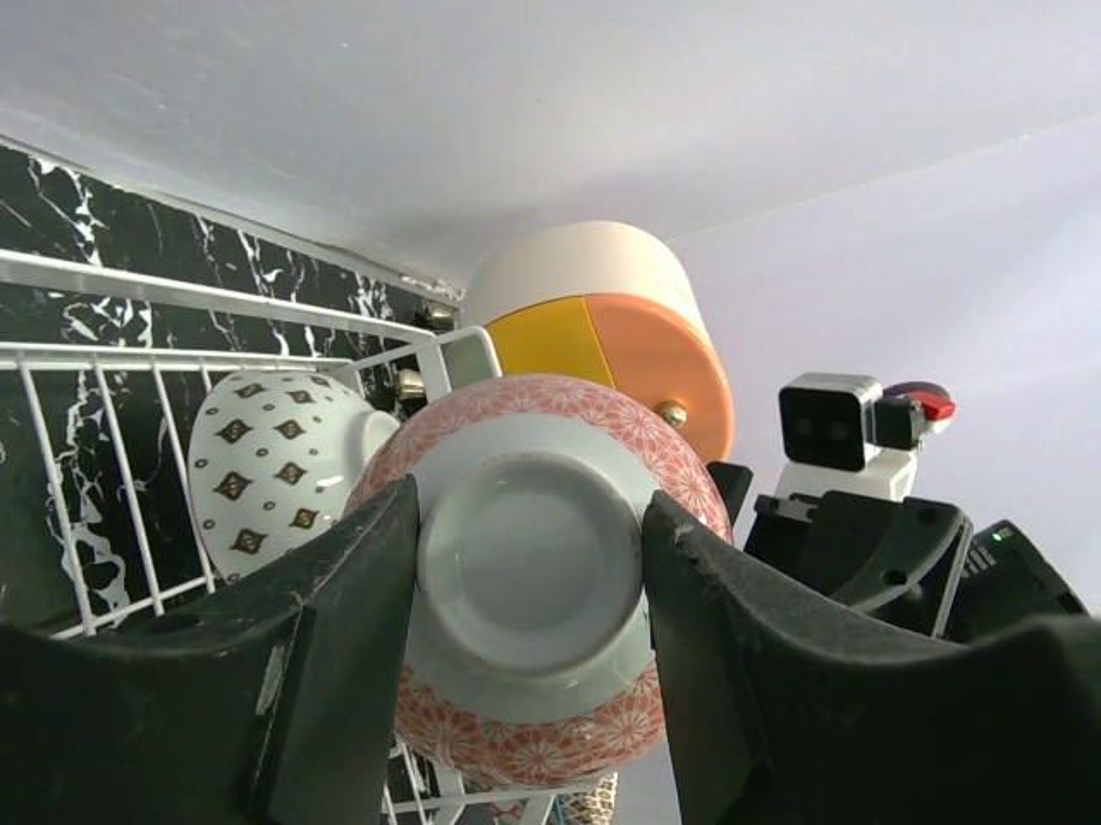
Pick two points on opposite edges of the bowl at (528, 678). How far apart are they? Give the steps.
True size ~ 9.8 cm
Opposite edges: (510, 377), (595, 777)
Size in the image = sqrt((595 - 510)**2 + (777 - 377)**2) = 409 px
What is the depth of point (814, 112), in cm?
55.9
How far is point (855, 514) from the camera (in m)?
0.286
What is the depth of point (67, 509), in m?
0.258
